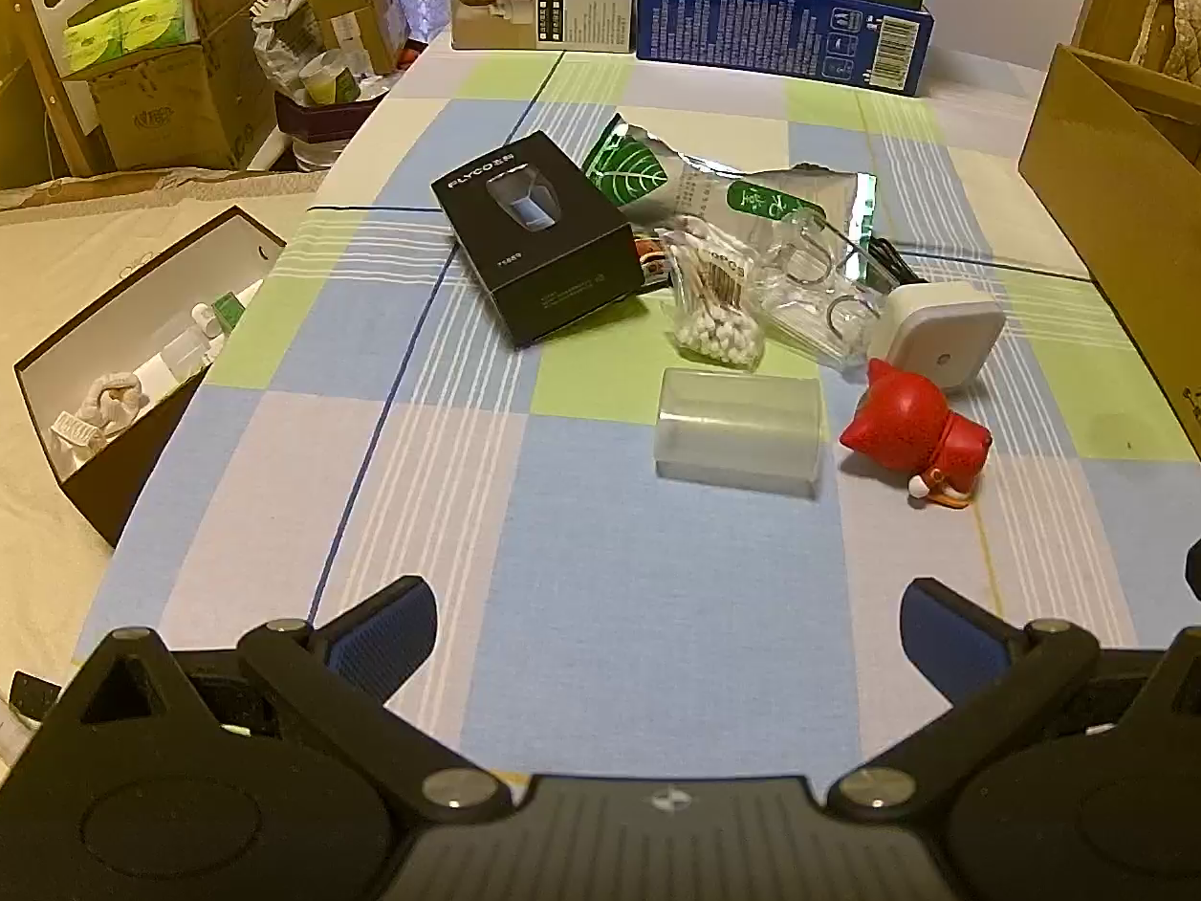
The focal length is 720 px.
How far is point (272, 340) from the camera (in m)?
0.361
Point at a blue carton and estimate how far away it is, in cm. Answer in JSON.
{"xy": [750, 26], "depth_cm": 59.6}
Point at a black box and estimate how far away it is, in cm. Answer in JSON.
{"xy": [548, 246], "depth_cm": 34.9}
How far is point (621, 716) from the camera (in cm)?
24.6
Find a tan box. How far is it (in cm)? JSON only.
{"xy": [357, 9], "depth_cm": 94.8}
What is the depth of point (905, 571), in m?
0.294
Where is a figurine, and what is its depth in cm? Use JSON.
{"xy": [905, 423], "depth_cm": 30.8}
